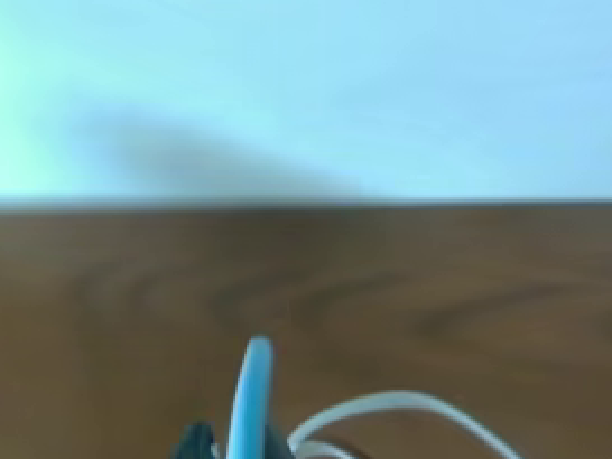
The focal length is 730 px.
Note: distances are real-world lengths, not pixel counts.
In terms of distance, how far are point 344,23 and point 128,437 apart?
41.3 cm

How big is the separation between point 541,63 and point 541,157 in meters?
0.099

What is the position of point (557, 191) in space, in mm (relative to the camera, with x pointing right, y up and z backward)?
(180, 28, -558)

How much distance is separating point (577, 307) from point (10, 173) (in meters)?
0.607

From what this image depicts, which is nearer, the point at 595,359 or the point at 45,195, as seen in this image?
the point at 595,359

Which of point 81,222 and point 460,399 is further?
point 81,222

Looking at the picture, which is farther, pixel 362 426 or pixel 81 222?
pixel 81 222

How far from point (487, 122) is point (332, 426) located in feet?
0.820

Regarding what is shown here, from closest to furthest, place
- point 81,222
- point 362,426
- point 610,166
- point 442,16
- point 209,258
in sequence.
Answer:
point 442,16, point 610,166, point 362,426, point 209,258, point 81,222

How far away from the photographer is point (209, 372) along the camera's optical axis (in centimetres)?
63.7

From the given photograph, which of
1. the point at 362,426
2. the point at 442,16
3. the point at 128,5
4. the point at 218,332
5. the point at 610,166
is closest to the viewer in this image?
the point at 442,16

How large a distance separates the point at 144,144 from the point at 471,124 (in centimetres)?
29.7

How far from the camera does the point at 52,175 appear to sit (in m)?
0.776

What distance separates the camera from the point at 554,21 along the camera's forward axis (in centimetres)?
40.9

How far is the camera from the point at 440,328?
0.560 metres

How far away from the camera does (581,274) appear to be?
534 mm

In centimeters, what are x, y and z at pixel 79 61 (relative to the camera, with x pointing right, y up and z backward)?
(-18.0, 13.3, -55.6)

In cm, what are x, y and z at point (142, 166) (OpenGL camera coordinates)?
(-16.2, 6.2, -70.0)

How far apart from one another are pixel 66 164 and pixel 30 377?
22.9cm

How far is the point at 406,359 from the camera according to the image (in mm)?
561

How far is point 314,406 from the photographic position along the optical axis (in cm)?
57.7

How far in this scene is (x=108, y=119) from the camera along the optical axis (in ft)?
2.073

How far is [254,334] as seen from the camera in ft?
2.085
